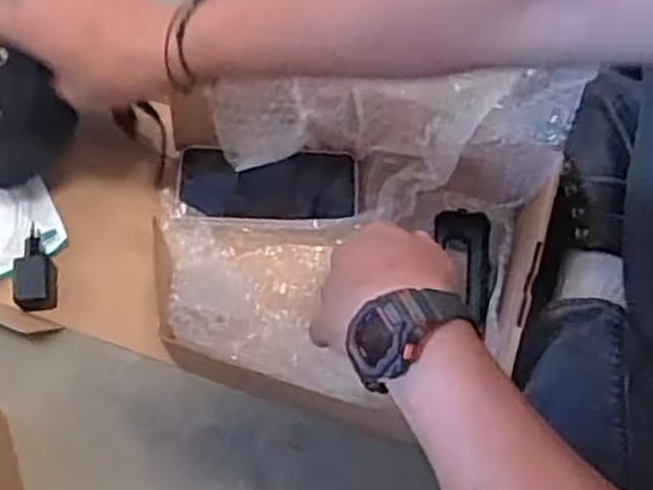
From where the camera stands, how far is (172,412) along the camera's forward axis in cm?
61.9

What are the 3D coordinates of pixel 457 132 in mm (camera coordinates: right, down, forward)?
(111, -95, 646)

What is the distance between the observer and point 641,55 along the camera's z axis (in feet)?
1.192

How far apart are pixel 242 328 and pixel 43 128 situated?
0.257 metres

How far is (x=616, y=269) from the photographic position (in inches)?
23.78

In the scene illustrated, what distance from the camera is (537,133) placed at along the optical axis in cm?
62.8

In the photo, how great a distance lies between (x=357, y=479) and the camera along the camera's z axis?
606mm

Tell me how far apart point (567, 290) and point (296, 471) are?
268mm

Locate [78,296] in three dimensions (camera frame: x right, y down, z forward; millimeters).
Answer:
(-221, 46, 650)

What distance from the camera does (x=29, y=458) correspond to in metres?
0.579

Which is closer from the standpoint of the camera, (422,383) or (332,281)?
(422,383)

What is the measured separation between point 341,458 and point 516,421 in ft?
0.867

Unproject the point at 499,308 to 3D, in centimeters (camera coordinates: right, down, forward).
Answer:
(14.0, 5.2, 61.3)

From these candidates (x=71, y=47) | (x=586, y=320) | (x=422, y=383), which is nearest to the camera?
(x=422, y=383)

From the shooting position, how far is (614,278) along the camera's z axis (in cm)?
60.2

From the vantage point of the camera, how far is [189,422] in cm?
61.7

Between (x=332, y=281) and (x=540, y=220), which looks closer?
(x=332, y=281)

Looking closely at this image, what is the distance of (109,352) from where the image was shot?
24.93 inches

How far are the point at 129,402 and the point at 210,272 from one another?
0.133m

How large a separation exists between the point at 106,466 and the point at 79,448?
2.7 centimetres

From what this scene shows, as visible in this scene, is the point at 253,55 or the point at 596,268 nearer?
the point at 253,55

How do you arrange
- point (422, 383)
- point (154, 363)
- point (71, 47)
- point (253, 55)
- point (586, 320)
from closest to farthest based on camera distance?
point (422, 383) → point (253, 55) → point (71, 47) → point (586, 320) → point (154, 363)

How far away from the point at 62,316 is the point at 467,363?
39.2cm
